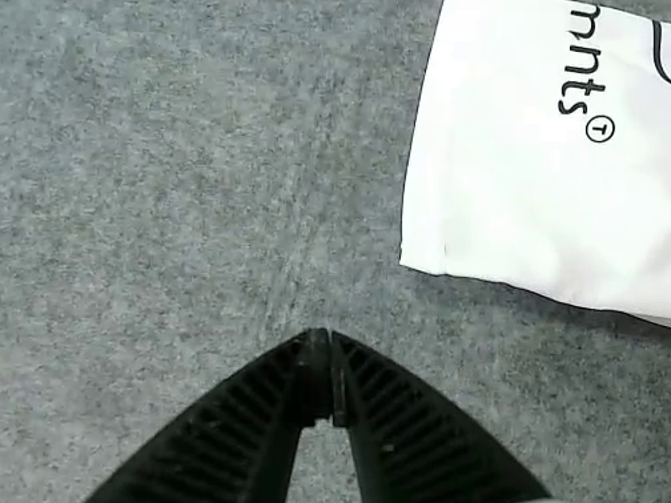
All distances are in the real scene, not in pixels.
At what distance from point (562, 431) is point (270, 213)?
16.0 centimetres

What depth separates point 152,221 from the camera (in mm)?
291

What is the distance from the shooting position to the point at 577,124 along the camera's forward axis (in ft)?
0.87

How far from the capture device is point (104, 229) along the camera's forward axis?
293mm

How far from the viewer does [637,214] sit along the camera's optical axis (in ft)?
0.83

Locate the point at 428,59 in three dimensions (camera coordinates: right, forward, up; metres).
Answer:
(0.044, 0.288, 0.092)

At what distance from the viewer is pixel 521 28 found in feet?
0.92

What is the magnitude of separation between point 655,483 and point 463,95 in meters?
0.18

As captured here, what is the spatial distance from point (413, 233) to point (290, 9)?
12.9cm

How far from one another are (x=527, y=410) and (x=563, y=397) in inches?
0.64

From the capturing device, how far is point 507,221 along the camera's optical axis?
0.26 metres

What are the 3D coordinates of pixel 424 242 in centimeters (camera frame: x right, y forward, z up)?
(3.9, 26.8, 0.4)

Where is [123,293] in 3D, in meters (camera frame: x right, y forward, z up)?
(-0.099, 0.287, -0.020)

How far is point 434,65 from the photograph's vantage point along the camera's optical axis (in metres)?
0.28

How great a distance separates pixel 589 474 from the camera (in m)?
0.25

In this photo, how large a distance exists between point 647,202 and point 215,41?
0.21 meters

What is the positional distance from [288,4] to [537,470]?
24.5cm

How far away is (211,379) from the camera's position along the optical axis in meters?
0.28
